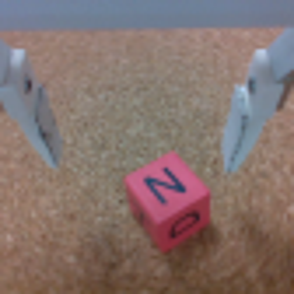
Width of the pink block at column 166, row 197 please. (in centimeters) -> about 3.4 cm
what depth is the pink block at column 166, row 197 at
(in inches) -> about 7.4 in
